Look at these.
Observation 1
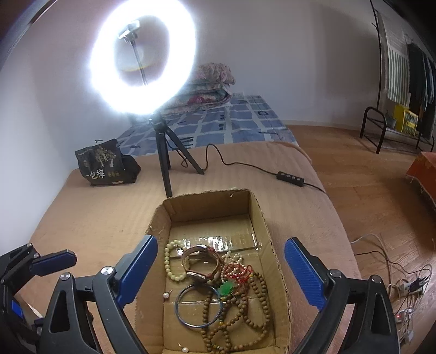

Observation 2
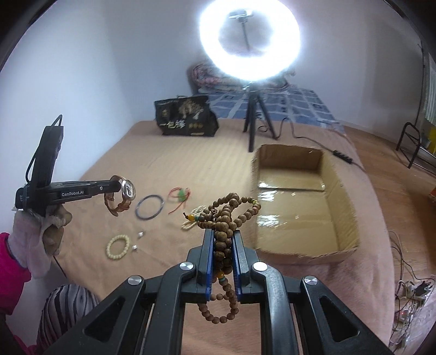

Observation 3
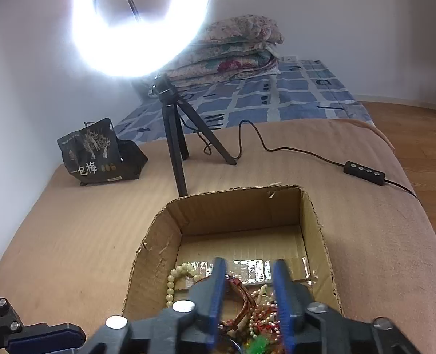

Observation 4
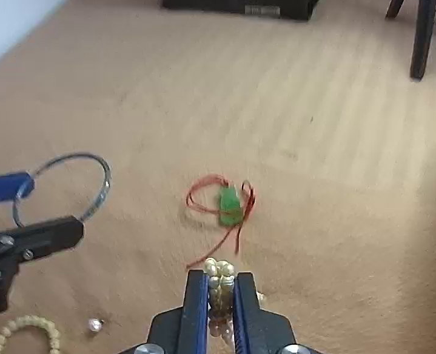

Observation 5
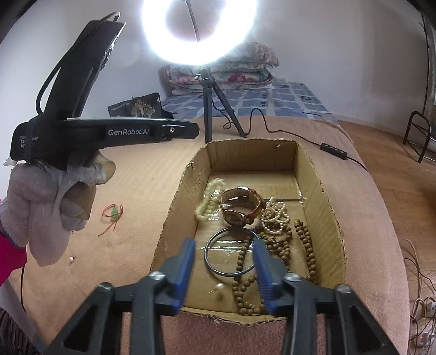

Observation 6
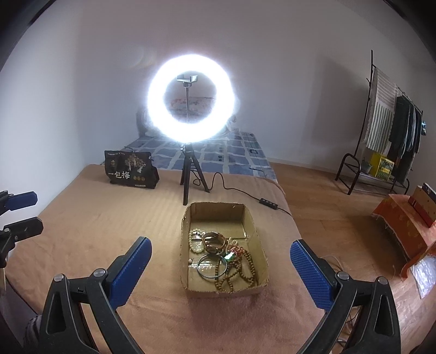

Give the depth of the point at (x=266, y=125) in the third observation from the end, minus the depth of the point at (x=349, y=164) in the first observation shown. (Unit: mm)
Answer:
-616 millimetres.
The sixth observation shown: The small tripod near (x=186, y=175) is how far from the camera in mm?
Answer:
556 millimetres.
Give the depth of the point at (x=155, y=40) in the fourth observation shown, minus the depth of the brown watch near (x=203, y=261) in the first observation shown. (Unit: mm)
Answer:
196 millimetres.
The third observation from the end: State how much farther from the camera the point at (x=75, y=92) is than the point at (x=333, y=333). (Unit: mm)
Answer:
206 millimetres.
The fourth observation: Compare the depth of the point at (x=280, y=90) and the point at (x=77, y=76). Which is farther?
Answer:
The point at (x=77, y=76).
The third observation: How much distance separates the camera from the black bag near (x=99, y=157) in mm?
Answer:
463 millimetres.
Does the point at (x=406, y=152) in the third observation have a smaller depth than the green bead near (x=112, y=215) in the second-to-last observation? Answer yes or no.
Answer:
No.
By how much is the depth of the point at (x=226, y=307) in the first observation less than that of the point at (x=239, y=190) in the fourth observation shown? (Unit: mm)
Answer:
89 millimetres.
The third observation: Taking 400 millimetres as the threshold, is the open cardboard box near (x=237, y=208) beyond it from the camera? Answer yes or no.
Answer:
No.
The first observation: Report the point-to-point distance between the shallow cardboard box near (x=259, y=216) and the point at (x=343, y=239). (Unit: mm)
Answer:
188 millimetres.
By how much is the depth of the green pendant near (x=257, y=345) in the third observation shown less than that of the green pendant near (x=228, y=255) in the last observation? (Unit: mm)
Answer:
234 millimetres.
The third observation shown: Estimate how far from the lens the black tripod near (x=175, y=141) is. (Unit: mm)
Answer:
352 millimetres.
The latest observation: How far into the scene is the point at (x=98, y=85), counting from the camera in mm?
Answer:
609 millimetres.
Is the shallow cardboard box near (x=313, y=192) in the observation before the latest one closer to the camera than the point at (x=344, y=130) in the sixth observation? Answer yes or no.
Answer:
Yes.
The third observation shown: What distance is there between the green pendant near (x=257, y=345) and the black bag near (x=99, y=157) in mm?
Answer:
477 millimetres.
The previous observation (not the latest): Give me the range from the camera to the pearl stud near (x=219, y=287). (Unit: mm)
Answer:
169 millimetres.
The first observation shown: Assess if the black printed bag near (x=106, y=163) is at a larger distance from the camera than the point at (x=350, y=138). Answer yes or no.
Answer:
No.
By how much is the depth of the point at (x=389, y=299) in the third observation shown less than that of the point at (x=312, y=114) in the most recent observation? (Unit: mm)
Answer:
1378 millimetres.
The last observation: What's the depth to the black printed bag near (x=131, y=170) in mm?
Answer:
593 millimetres.
